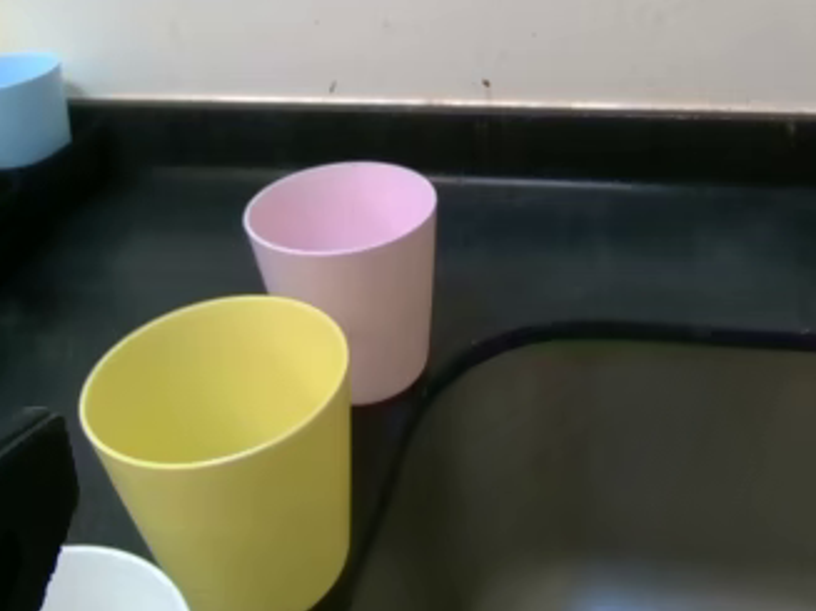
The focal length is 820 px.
Operator: The pink cup: left or right of the hand?
Robot: That's left.
Operator: Along the approach axis only, how far from the fingertips to the pink cup in mm?
Robot: Close to 186mm.
